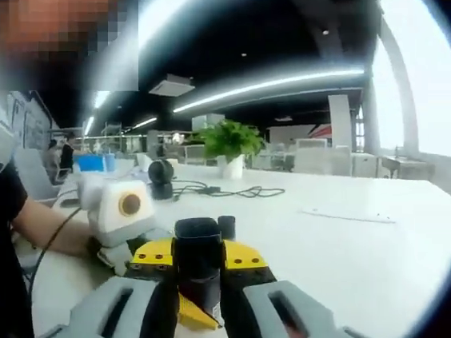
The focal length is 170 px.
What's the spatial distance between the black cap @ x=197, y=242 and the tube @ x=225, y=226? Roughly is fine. 13 cm or so.
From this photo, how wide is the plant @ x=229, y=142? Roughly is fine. Somewhere near 20 cm.
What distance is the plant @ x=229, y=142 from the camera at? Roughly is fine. 82 cm, roughly.
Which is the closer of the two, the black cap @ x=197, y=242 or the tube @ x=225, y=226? The black cap is nearer.
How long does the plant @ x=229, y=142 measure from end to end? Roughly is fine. Estimated 31 cm.
